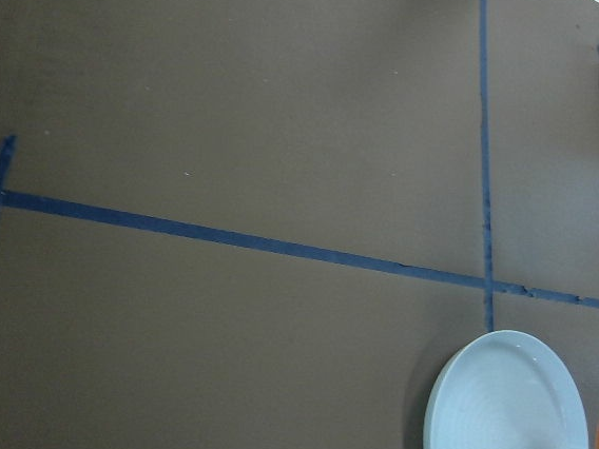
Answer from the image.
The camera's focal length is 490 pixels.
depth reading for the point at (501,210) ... 486 millimetres
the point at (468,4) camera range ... 521 millimetres
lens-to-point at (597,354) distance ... 508 millimetres
